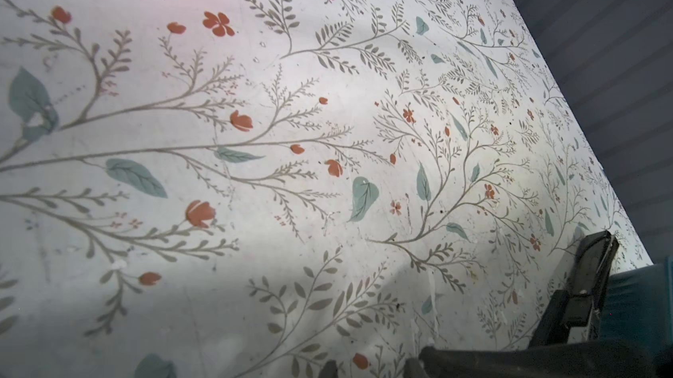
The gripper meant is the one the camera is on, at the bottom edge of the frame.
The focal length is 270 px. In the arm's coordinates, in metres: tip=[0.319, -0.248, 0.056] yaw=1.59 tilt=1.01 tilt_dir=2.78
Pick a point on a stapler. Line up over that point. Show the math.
Stapler: at (584, 283)
Going straight down, the gripper lands at: (321, 372)
Gap right in the image: about 0.267 m
Gap up in the image: about 0.065 m
Image right, in the arm's axes = (cos(yaw), sin(yaw)) = (cos(1.59), sin(1.59)) = (-0.019, 1.000)
Image up, in the arm's axes = (-sin(yaw), cos(yaw)) = (-1.000, -0.019)
Move = gap right * image right + gap up * image up = 0.267 * (-0.019, 1.000) + 0.065 * (-1.000, -0.019) = (-0.070, 0.266) m
Goal = tip + move = (0.319, -0.248) + (-0.070, 0.266) = (0.249, 0.018) m
Distance to move = sqrt((-0.070)^2 + 0.266^2) = 0.275 m
Lined up before the move (within 0.02 m)? 0.275 >= 0.02, so no
